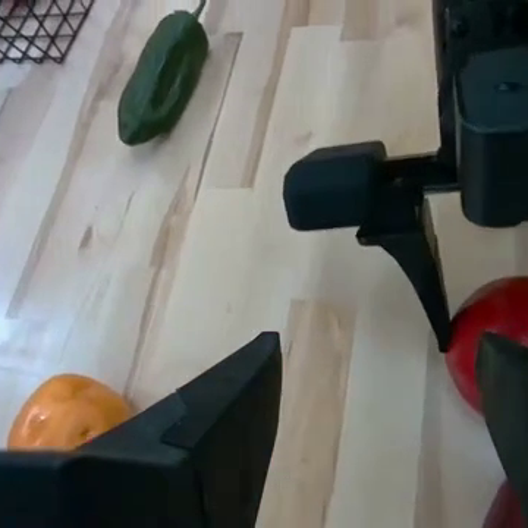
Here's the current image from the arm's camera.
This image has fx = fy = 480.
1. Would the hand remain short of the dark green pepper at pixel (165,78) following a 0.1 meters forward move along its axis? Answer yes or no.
yes
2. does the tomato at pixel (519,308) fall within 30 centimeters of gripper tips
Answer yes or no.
yes
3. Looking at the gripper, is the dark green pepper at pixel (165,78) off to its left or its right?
From what I can see, left.
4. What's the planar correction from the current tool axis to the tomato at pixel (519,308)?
To line the gripper up with the tomato at pixel (519,308) in its own frame, it should move 0.072 meters right and 0.034 meters down.
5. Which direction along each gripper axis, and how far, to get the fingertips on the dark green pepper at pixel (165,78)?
It's 0.145 meters left, 0.069 meters up and 0.298 meters forward.
